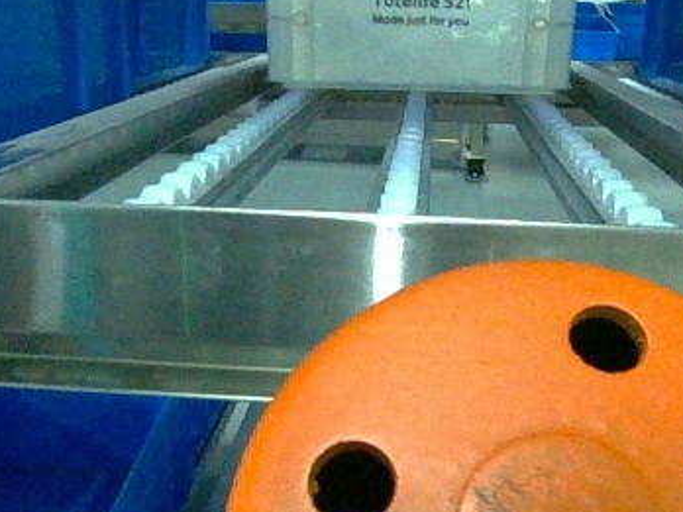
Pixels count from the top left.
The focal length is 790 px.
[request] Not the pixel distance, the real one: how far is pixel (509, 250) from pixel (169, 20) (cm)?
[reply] 84.1
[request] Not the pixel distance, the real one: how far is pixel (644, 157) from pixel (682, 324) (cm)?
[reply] 70.5
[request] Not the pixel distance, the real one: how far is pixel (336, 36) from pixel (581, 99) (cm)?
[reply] 31.0
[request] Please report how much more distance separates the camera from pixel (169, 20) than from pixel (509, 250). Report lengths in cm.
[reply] 72.5
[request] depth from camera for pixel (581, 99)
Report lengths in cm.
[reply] 96.6
